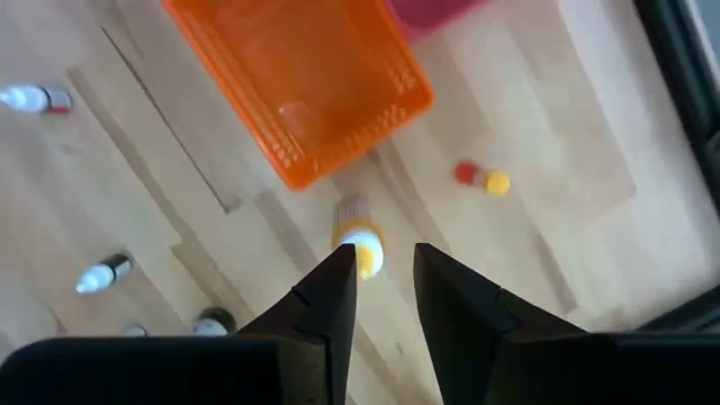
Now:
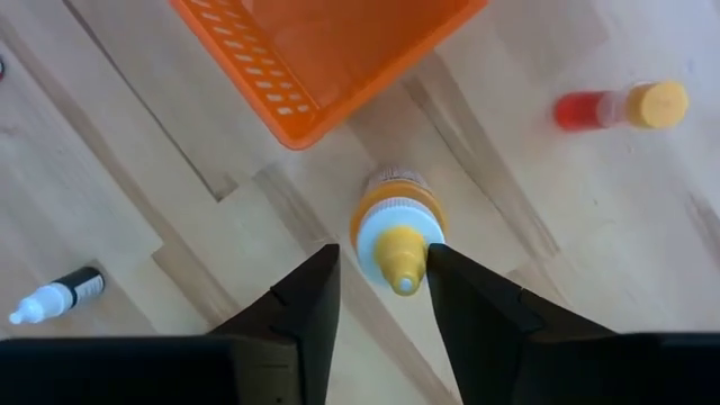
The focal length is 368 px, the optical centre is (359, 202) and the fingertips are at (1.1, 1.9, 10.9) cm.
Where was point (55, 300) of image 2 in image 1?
[104, 277]
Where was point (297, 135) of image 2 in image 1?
[298, 182]
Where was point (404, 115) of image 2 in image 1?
[364, 168]
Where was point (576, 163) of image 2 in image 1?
[467, 205]
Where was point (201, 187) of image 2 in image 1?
[215, 201]
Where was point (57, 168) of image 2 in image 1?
[105, 180]
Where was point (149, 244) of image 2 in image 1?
[169, 240]
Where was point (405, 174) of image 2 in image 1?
[361, 208]
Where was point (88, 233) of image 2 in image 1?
[122, 229]
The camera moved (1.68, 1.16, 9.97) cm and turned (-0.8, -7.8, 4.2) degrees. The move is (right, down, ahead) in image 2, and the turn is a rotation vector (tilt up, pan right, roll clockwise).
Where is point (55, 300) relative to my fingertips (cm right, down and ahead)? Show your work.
Same point in image 1: (104, 277)
Lens distortion: small
With the camera's turn undone = (104, 277) rotated by (0.8, 7.8, -4.2) degrees = (178, 281)
Shift in x = 178 - 55 = 123 px
Pixels from centre = 178 - 359 = -181 px
Depth = (focal length * move right - pixels from centre * move ahead) / shift = (368 * 1.68 - (-181) * 9.97) / 123 = (618.24 - (-1804.57)) / 123 = 2422.81 / 123 = 19.7 cm
Right of the camera ≈ -16.5 cm
Down from the camera ≈ 5.4 cm
Offset = (right, down, depth) - fingertips = (-16.5, 5.4, 19.7) - (1.1, 1.9, 10.9) = (-17.6, 3.5, 8.8) cm
Between the fingers? no
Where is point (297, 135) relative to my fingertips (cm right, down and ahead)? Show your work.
Same point in image 1: (298, 182)
Lens distortion: small
With the camera's turn undone = (298, 182) rotated by (0.8, 7.8, -4.2) degrees = (347, 180)
Shift in x = 347 - 297 = 50 px
Pixels from centre = 347 - 359 = -12 px
Depth = (focal length * move right - pixels from centre * move ahead) / shift = (368 * 1.68 - (-12) * 9.97) / 50 = (618.24 - (-119.64)) / 50 = 737.88 / 50 = 14.8 cm
Right of the camera = (x - centre x) * depth / focal length = (297 - 359) * 14.8 / 368 = -2.5 cm
Down from the camera = (y - centre y) * depth / focal length = (135 - 202) * 14.8 / 368 = -2.7 cm
Offset = (right, down, depth) - fingertips = (-2.5, -2.7, 14.8) - (1.1, 1.9, 10.9) = (-3.6, -4.6, 3.9) cm
Between the fingers? no
